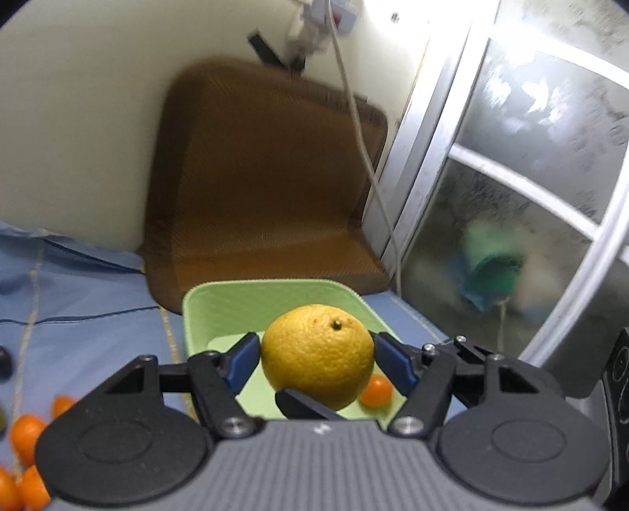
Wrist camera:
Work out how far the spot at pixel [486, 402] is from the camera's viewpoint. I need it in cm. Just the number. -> 6.2
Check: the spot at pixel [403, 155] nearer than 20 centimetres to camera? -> no
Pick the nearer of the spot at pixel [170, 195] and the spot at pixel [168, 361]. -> spot at pixel [168, 361]
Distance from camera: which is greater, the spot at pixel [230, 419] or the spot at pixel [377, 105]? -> spot at pixel [377, 105]
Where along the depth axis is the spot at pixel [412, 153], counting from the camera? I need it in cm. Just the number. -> 50.2
